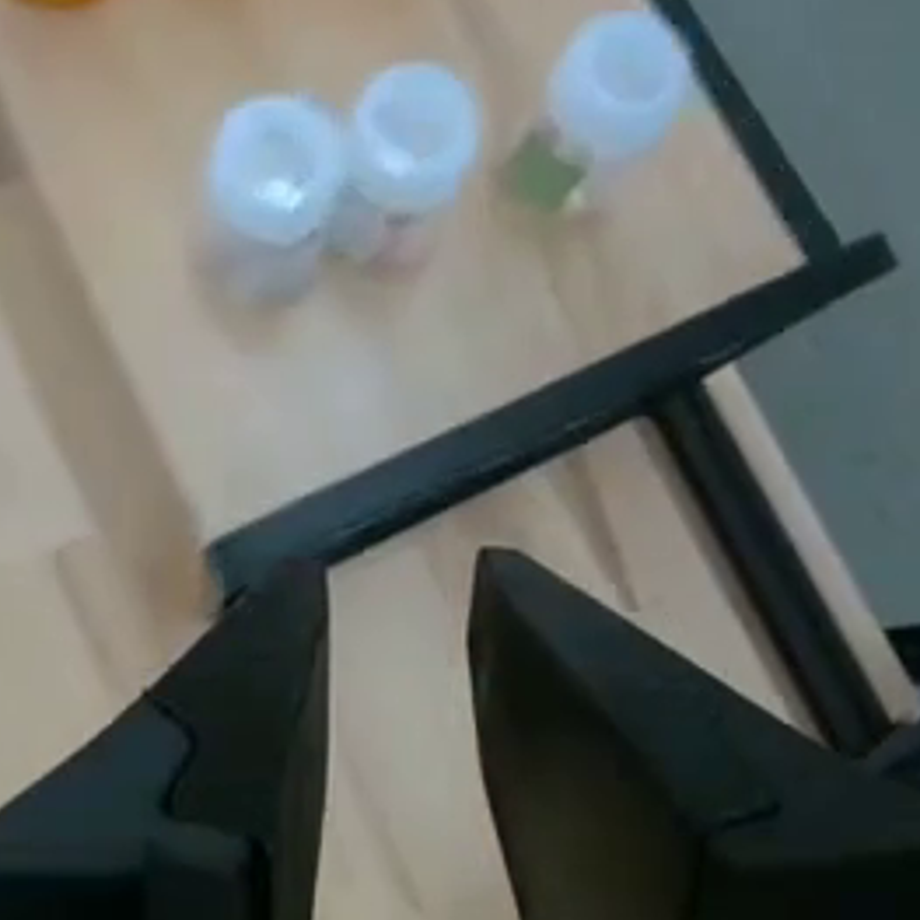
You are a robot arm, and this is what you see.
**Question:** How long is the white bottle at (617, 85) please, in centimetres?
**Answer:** 6.0 cm

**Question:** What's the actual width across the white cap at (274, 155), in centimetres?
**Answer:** 3.0 cm

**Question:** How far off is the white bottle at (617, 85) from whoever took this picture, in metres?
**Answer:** 0.284 m

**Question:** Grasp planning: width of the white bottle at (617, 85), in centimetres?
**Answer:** 3.0 cm

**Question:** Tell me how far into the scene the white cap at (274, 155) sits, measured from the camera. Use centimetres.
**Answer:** 26.3 cm

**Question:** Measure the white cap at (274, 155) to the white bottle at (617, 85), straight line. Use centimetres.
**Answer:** 9.1 cm

